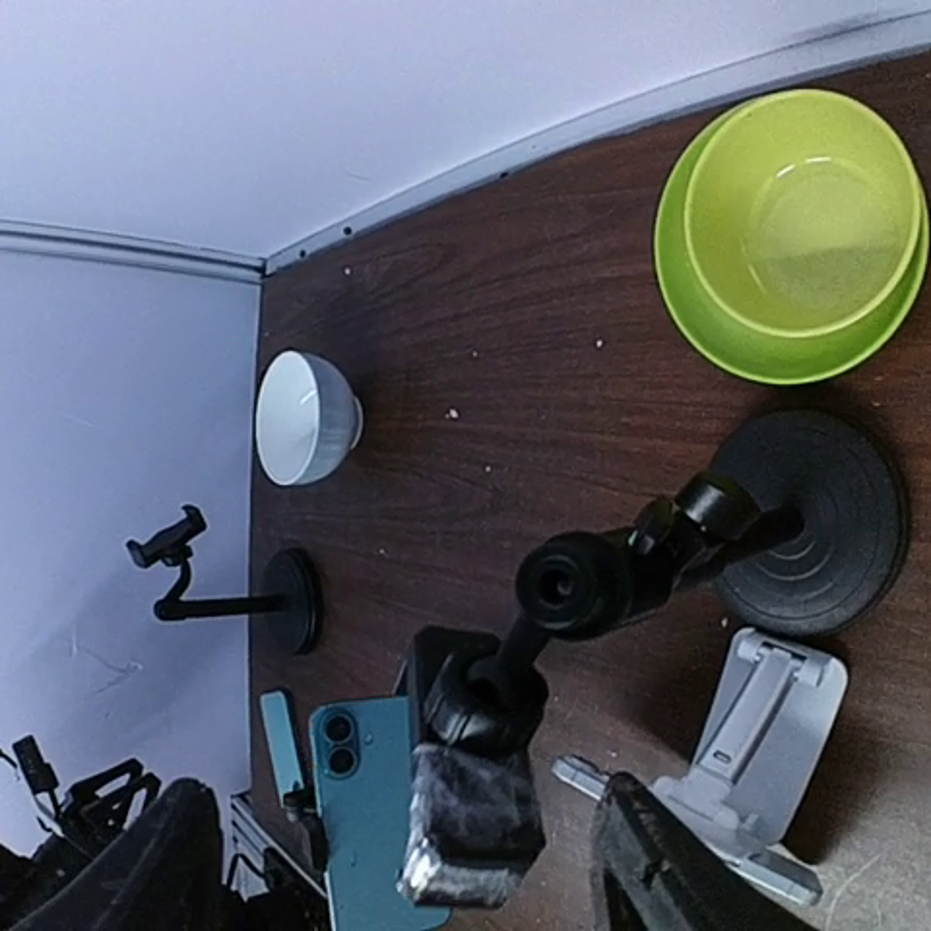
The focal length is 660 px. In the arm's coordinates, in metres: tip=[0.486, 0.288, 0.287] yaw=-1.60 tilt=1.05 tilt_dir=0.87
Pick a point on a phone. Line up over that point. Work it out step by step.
Phone: pixel (363, 738)
Spot straight below the gripper: (858, 624)
Gap right in the picture ≈ -0.210 m
Gap up in the picture ≈ -0.054 m
Picture right, in the arm's axes = (cos(yaw), sin(yaw)) = (cos(-1.60), sin(-1.60)) = (-0.029, -1.000)
Picture up, in the arm's axes = (-sin(yaw), cos(yaw)) = (1.000, -0.029)
Move = gap right × picture right + gap up × picture up = -0.210 × (-0.029, -1.000) + (-0.054) × (1.000, -0.029) = (-0.048, 0.212) m
Goal = tip + move = (0.486, 0.288) + (-0.048, 0.212) = (0.438, 0.500) m
Distance to move = √((-0.048)² + 0.212²) = 0.217 m
Lined up already (within 0.02 m)? 0.217 ≥ 0.02, so no
